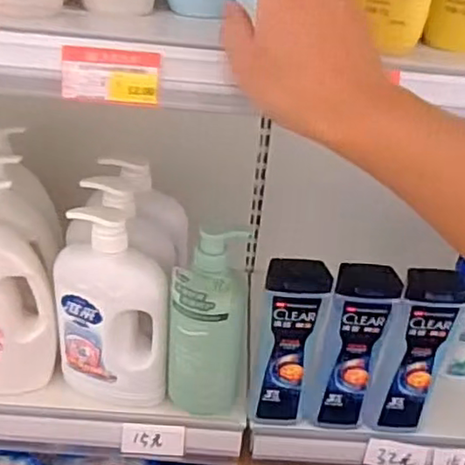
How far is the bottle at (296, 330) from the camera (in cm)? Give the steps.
Edge pixels: (302, 258), (283, 423)
True span ≈ 17.8 cm
Span in pixels = sqrt((302 - 283)^2 + (423 - 258)^2) = 166 px
Focal length ≈ 620 px
Depth = focal length * true span / span in pixels = 620 * 17.8 / 166 = 66.5 cm
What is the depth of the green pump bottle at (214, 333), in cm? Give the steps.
Edge pixels: (210, 229), (199, 415)
True span ≈ 19.8 cm
Span in pixels = sqrt((210 - 199)^2 + (415 - 229)^2) = 186 px
Depth = focal length * true span / span in pixels = 620 * 19.8 / 186 = 66.0 cm
